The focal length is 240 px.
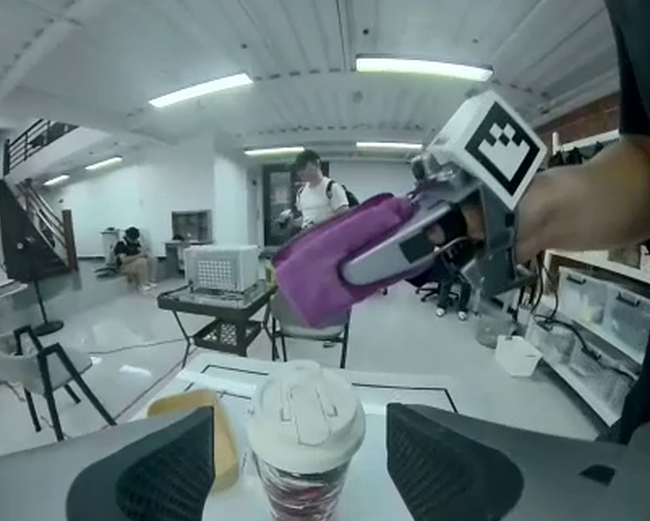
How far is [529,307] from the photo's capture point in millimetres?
2147

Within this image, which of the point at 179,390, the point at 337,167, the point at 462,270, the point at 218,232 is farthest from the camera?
the point at 337,167

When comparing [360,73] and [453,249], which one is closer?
[453,249]

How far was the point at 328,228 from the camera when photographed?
0.222 metres

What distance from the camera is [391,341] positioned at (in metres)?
2.383

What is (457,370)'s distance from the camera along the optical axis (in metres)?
1.863

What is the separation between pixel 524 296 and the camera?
2695mm

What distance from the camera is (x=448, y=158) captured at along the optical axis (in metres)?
0.186

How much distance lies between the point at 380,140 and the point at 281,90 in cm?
237.6

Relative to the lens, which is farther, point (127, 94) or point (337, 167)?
point (337, 167)

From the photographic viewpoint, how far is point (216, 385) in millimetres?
424

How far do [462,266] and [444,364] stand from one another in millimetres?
2196

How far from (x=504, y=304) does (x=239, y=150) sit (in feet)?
19.282

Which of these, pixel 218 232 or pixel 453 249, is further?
pixel 218 232

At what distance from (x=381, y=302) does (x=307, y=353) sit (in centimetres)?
176.1

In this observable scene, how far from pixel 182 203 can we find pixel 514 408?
5758mm

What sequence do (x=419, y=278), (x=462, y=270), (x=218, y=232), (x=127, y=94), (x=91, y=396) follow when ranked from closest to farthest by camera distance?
(x=462, y=270), (x=419, y=278), (x=91, y=396), (x=127, y=94), (x=218, y=232)

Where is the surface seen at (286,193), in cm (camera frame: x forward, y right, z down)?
(581.0, -91.5, -160.9)

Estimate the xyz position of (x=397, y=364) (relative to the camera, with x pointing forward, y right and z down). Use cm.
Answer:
(198.0, 64.7, 88.8)

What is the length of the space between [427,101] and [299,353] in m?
4.016

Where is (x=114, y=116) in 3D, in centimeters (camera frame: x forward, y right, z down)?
(287.6, -324.8, -242.9)

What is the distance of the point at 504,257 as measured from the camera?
200 millimetres

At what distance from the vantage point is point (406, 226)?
200mm
